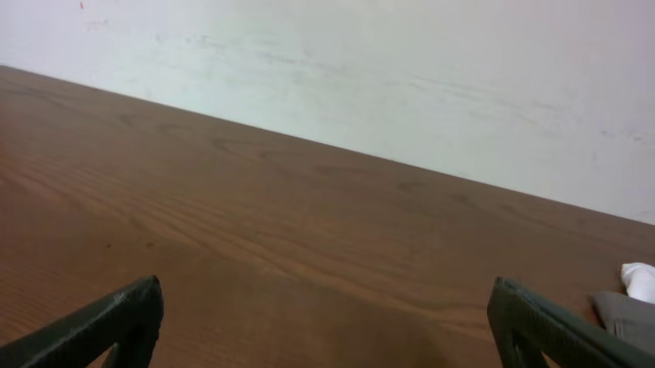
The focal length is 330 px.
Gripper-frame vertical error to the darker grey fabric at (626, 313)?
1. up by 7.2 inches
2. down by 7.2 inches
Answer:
2. down by 7.2 inches
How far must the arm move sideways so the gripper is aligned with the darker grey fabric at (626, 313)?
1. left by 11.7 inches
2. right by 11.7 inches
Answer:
2. right by 11.7 inches
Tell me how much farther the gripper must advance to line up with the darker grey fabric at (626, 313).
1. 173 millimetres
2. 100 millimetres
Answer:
1. 173 millimetres
